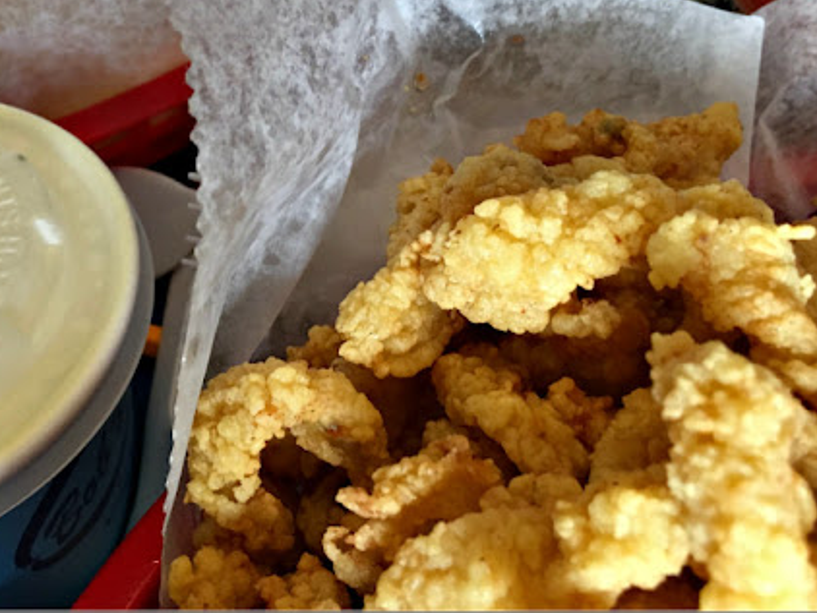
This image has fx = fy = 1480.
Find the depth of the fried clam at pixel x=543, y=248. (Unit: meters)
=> roughly 0.264 meters
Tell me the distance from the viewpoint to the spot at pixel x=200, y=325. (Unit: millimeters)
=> roughly 288 millimeters
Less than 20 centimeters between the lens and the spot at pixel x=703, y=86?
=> no
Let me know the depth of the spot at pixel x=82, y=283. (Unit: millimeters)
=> roughly 326 millimeters
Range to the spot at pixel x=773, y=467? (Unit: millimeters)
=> roughly 230 millimeters
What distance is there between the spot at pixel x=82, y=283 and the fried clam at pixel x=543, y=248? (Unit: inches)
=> roughly 4.3 inches
